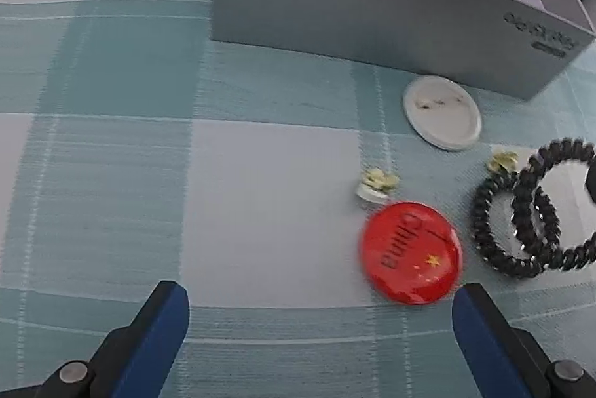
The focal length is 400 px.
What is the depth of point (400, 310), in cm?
14.7
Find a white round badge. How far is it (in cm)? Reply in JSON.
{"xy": [443, 111], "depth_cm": 18.7}
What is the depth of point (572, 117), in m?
0.214
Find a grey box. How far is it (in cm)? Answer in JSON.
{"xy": [384, 16], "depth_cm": 16.1}
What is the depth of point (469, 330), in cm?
9.8
